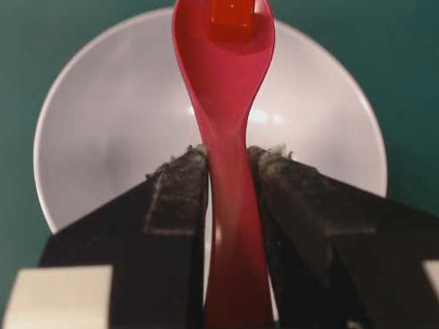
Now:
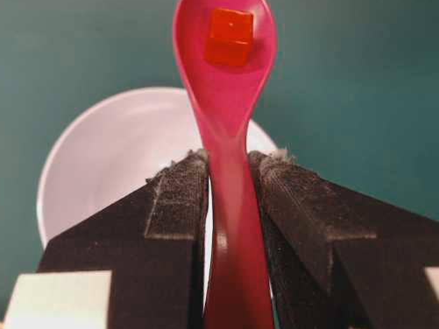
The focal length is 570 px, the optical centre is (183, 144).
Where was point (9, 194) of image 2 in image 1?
[6, 177]
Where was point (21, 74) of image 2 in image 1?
[7, 37]
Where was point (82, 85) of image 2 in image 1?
[82, 40]
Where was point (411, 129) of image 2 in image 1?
out of view
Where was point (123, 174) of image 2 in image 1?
[142, 132]
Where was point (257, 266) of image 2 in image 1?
moved
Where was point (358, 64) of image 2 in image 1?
out of view
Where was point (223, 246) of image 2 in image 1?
moved
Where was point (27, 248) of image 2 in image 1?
[35, 239]
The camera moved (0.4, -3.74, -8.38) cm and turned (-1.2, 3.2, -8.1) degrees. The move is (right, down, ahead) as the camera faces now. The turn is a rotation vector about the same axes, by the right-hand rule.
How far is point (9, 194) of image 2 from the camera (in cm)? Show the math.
Same point in image 1: (6, 177)
Lens distortion: small
Without the rotation = (6, 177) rotated by (1.2, -3.2, 8.1) degrees = (-31, 138)
Shift in y = 138 - 194 = -56 px
Pixels from centre = 138 - 144 = -6 px
Depth = (focal length × move down - pixels from centre × move ahead) / shift = (570 × (-3.74) - (-6) × (-8.38)) / (-56) = (-2131.8 - 50.28) / (-56) = -2182.08 / (-56) = 39.0 cm
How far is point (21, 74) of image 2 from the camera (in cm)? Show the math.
Same point in image 1: (7, 37)
Lens distortion: small
Without the rotation = (7, 37) rotated by (1.2, -3.2, 8.1) degrees = (-11, -4)
Shift in y = -4 - 74 = -78 px
Pixels from centre = -4 - 144 = -148 px
Depth = (focal length × move down - pixels from centre × move ahead) / shift = (570 × (-3.74) - (-148) × (-8.38)) / (-78) = (-2131.8 - 1240.24) / (-78) = -3372.04 / (-78) = 43.2 cm
